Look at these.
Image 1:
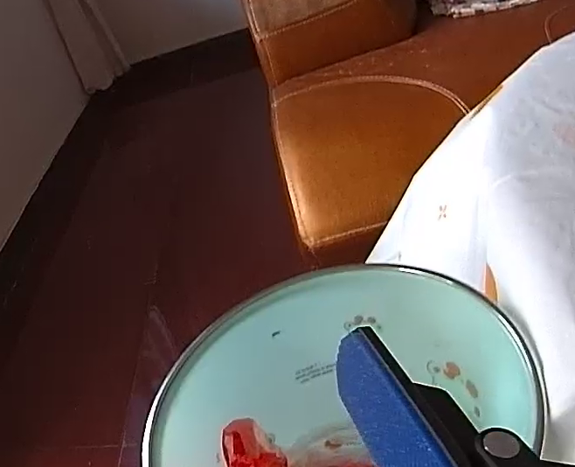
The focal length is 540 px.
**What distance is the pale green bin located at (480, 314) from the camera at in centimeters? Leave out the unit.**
31

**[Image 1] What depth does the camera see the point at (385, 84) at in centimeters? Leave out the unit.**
105

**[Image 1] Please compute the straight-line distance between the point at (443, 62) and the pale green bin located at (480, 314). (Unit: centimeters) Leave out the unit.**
89

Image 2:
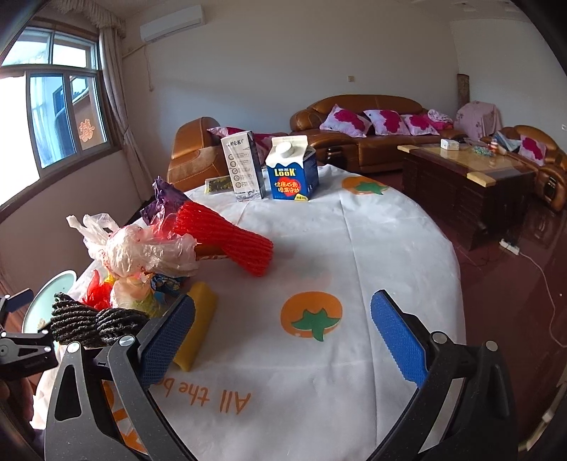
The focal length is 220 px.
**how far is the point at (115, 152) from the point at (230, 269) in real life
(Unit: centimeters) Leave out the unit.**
252

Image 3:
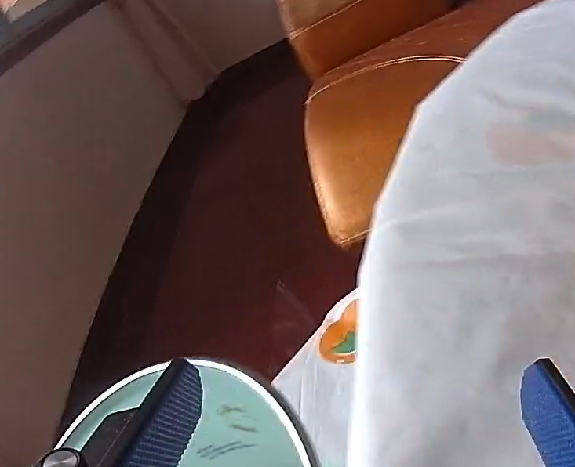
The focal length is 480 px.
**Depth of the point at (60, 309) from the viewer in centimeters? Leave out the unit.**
134

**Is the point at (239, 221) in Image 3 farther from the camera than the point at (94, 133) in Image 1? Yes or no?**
no

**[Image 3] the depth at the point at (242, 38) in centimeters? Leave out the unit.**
252

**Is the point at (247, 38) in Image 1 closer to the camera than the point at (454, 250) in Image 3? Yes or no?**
no

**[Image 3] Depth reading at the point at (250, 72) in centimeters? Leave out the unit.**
261

